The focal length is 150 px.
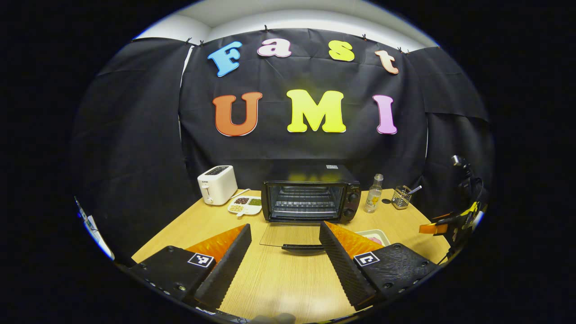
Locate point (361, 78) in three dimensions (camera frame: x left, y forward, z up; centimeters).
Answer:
(-48.4, 67.1, 64.3)

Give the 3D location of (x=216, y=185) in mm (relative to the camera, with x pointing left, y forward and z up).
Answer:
(312, 575, -101)

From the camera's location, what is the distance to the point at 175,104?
0.624m

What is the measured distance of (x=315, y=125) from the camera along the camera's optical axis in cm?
77.7

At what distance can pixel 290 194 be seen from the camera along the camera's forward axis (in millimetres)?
650

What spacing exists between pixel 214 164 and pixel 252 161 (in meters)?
0.252

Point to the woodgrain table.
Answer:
(288, 283)

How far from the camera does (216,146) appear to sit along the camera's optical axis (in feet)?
2.618

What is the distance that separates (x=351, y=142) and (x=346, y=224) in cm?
53.4

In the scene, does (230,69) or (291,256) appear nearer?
(291,256)

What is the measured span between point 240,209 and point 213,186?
0.542ft

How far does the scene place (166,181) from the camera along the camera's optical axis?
634 millimetres

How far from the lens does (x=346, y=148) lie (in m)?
0.784

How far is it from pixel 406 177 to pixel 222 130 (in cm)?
132.4

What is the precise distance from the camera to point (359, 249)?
8.0 centimetres

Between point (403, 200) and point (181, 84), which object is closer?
point (403, 200)

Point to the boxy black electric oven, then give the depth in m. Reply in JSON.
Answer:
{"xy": [310, 198], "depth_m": 0.603}

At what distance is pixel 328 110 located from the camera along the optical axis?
75.3 centimetres

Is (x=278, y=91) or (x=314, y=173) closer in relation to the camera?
(x=314, y=173)
